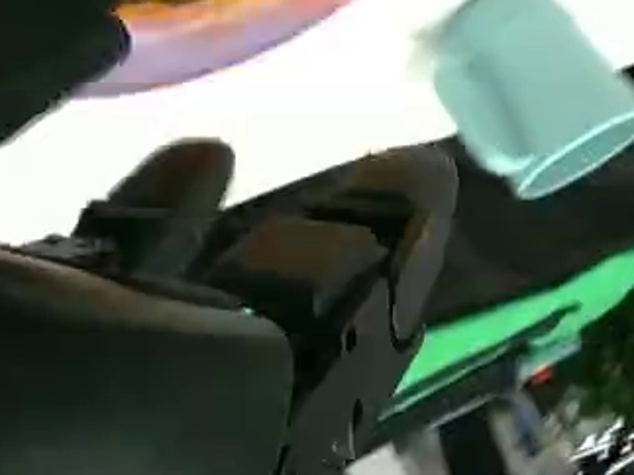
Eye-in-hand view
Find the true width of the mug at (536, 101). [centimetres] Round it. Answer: 8 cm
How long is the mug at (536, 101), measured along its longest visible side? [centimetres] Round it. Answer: 11 cm
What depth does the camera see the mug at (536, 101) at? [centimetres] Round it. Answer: 37 cm
